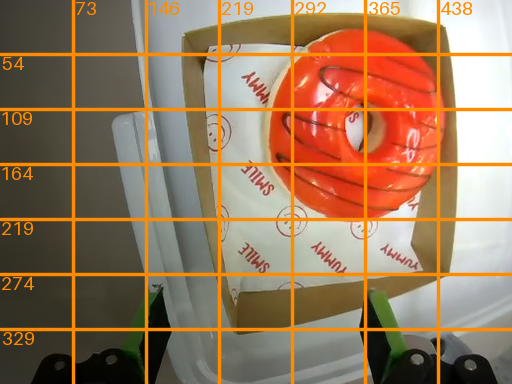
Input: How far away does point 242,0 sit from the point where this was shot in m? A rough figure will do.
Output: About 0.16 metres.
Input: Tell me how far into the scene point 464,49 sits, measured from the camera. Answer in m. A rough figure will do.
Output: About 0.19 metres.
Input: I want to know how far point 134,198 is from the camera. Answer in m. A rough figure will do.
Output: About 0.15 metres.
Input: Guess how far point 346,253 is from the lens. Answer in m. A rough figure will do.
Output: About 0.20 metres.
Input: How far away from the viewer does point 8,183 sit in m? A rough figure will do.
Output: About 0.17 metres.
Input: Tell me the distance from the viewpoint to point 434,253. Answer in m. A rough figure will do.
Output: About 0.19 metres.
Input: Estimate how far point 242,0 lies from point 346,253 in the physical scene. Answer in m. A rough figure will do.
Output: About 0.15 metres.
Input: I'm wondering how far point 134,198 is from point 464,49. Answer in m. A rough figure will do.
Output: About 0.21 metres.
